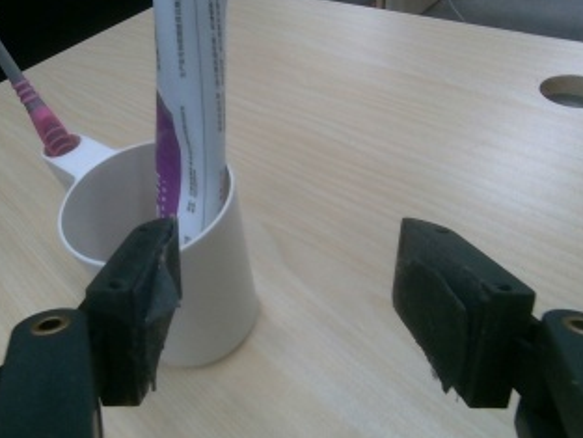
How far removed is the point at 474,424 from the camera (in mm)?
190

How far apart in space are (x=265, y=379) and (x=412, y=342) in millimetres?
78

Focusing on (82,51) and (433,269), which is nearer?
(433,269)

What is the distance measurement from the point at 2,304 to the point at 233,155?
0.647 ft

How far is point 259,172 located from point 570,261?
20.3 centimetres

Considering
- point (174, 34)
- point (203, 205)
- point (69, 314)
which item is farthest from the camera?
point (203, 205)

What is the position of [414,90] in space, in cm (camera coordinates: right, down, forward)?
(10.9, -11.5, 37.3)

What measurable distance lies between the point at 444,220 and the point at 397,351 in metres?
0.097

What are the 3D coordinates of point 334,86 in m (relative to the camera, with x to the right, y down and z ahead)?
(0.040, -0.125, 0.387)

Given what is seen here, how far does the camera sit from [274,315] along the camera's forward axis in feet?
0.758

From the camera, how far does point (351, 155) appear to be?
1.048ft

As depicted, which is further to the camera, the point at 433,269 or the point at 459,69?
the point at 459,69

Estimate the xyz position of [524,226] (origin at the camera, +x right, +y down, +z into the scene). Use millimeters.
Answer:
(141, 5, 261)

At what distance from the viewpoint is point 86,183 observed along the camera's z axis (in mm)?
177

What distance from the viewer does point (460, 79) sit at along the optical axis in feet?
1.242

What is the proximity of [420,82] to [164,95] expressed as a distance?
28.9 centimetres

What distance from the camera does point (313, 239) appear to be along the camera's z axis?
266 mm

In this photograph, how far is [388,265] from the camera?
24.9 centimetres

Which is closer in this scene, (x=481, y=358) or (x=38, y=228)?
(x=481, y=358)

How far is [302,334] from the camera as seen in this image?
22.3cm

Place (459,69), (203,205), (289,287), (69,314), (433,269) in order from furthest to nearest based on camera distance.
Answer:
(459,69) → (289,287) → (203,205) → (433,269) → (69,314)

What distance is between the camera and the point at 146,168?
0.640 feet

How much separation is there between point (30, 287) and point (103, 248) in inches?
4.53
